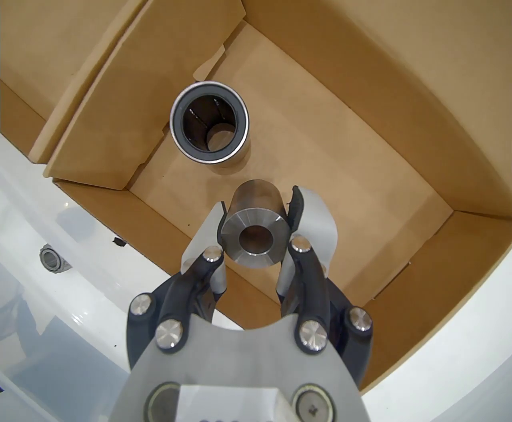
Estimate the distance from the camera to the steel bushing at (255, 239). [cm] 10.7 centimetres
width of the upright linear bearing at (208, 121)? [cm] 5.0 centimetres
